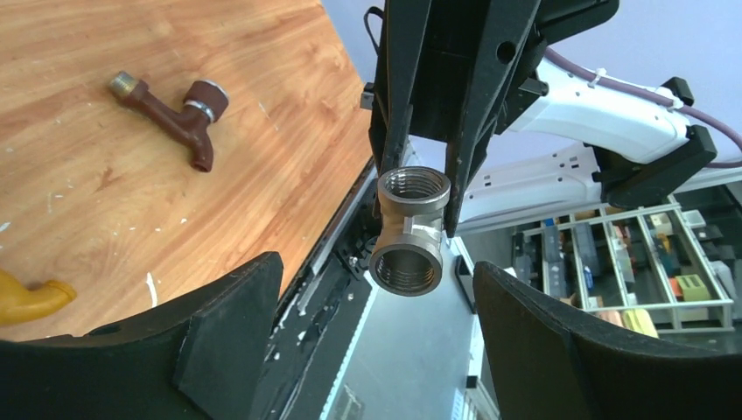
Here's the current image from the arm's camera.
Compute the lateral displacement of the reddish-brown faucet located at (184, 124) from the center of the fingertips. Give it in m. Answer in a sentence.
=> The TCP must translate sideways to align with the reddish-brown faucet located at (184, 124), by 0.185 metres to the left.
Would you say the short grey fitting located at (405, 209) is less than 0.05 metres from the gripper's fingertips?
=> yes
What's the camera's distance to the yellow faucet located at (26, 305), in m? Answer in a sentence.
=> The camera sees the yellow faucet located at (26, 305) at a depth of 0.231 metres.
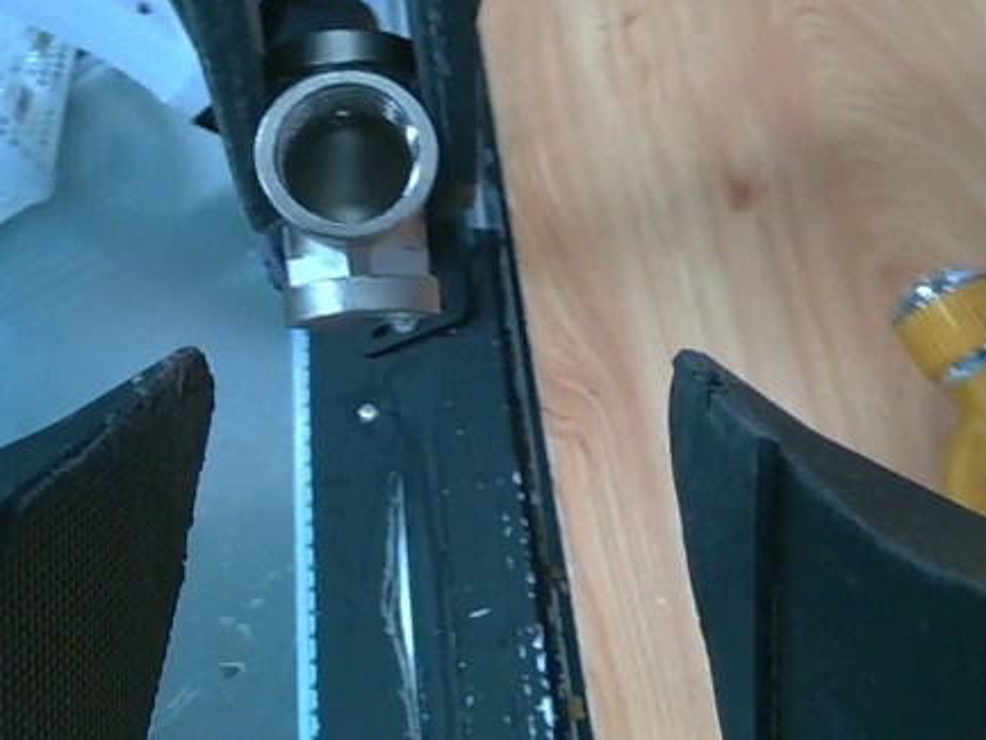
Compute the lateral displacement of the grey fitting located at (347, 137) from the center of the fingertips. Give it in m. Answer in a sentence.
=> The TCP must translate sideways to align with the grey fitting located at (347, 137), by 0.015 metres to the left.
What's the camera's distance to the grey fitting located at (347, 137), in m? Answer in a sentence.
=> The camera sees the grey fitting located at (347, 137) at a depth of 0.148 metres.
